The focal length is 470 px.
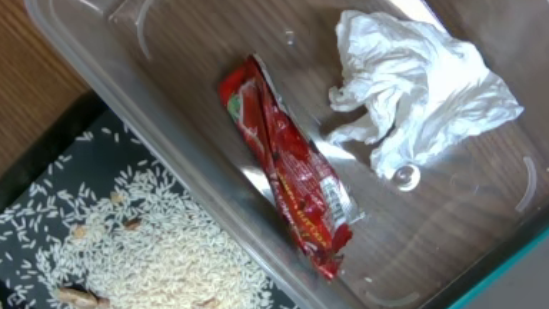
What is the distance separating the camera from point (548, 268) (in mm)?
297

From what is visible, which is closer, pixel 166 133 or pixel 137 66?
pixel 166 133

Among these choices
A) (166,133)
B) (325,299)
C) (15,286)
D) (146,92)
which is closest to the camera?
(166,133)

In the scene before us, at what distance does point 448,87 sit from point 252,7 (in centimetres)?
12.8

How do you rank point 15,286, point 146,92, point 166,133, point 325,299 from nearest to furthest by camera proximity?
point 166,133 → point 325,299 → point 146,92 → point 15,286

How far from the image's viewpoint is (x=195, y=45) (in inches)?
11.59

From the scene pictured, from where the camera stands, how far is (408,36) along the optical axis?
258mm

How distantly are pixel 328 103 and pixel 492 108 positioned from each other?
3.84 inches

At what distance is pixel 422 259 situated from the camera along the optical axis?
333 millimetres

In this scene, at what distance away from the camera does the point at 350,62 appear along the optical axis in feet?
0.822

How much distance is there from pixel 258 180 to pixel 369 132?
8.1 centimetres

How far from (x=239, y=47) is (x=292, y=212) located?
0.358 ft

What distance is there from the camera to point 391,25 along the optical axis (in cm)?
25.6

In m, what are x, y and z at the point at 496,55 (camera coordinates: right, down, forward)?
(0.142, -0.063, 0.311)

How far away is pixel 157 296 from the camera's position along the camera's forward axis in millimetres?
310

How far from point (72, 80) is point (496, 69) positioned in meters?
0.273

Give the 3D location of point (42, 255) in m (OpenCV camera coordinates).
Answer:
(-0.156, 0.067, 0.297)

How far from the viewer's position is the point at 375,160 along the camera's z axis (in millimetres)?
282

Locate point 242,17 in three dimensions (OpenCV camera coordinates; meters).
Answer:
(-0.021, -0.085, 0.296)

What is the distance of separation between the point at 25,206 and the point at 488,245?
320mm

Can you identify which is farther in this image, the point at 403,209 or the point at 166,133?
the point at 403,209

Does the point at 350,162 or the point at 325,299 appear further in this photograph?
the point at 350,162

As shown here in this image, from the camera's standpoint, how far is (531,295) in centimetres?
28.9
